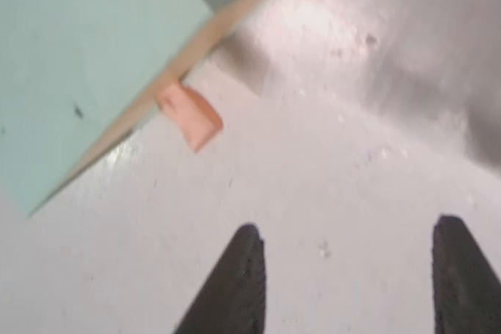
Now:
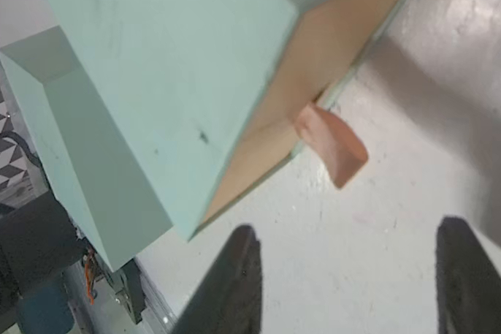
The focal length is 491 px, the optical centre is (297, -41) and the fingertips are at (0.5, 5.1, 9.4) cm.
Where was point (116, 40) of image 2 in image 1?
out of view
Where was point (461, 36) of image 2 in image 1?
[304, 31]
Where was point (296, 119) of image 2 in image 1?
[159, 95]
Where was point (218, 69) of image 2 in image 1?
[119, 54]
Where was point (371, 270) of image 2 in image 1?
[204, 224]
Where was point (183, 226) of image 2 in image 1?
[25, 202]
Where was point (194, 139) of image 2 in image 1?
[66, 115]
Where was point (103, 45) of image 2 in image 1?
out of view
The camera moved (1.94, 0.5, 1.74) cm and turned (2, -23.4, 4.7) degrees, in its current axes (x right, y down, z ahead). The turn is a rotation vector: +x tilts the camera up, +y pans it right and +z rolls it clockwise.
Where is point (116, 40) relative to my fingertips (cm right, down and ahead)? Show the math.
Same point in image 1: out of view, so can't triangulate
Depth ≈ 11.4 cm
Right of the camera = (x − centre x) × depth ÷ focal length = (116 − 297) × 11.4 ÷ 491 = -4.2 cm
Down from the camera = (y − centre y) × depth ÷ focal length = (40 − (-41)) × 11.4 ÷ 491 = 1.9 cm
From the fingertips = (right, down, depth) − fingertips = (-4.2, 1.9, 11.4) − (0.5, 5.1, 9.4) = (-4.7, -3.2, 2.0) cm
Between the fingers? no
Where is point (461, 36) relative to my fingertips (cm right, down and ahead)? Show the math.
Same point in image 1: (304, 31)
Lens distortion: small
Corrected for the turn = (304, 31) rotated by (-2, 23.4, -4.7) degrees = (526, 47)
Disparity in x = 526 − 461 = 65 px
Pixels from centre = 526 − 297 = 229 px
Depth = (focal length × move right − pixels from centre × move ahead) ÷ disparity = (491 × 1.94 − 229 × 1.74) ÷ 65 = (952.54 − 398.46) ÷ 65 = 554.08 ÷ 65 = 8.5 cm
Right of the camera = (x − centre x) × depth ÷ focal length = (461 − 297) × 8.5 ÷ 491 = 2.8 cm
Down from the camera = (y − centre y) × depth ÷ focal length = (36 − (-41)) × 8.5 ÷ 491 = 1.3 cm
From the fingertips = (right, down, depth) − fingertips = (2.8, 1.3, 8.5) − (0.5, 5.1, 9.4) = (2.3, -3.8, -0.9) cm
Between the fingers? no
